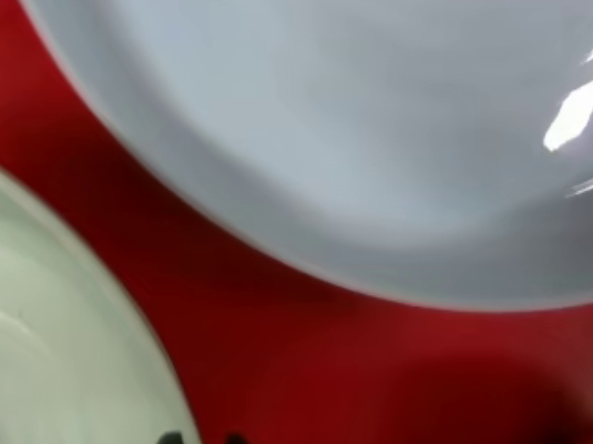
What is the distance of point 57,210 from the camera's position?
0.375 ft

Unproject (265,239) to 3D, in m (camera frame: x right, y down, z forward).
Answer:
(-0.006, 0.003, 0.104)

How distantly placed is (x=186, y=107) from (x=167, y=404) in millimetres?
57

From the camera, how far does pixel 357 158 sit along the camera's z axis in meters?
0.124

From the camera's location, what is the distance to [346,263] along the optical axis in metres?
0.110

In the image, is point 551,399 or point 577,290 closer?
point 577,290

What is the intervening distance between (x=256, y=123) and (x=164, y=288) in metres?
0.038

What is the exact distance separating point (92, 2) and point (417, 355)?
9.7 cm

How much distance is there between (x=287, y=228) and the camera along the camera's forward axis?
11.2cm

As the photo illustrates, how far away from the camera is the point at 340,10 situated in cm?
12.3

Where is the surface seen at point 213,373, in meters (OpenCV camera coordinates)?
(-0.017, 0.032, 0.123)

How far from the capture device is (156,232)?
119 mm

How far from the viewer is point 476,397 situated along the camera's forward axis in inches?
5.32

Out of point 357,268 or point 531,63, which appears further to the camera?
point 531,63

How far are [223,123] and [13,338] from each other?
57 mm

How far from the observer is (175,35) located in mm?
116

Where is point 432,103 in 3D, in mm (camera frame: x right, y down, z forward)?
(27, -24, 128)

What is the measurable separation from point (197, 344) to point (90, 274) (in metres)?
0.030

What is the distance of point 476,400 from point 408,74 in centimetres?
7.2

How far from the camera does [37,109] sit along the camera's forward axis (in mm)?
113
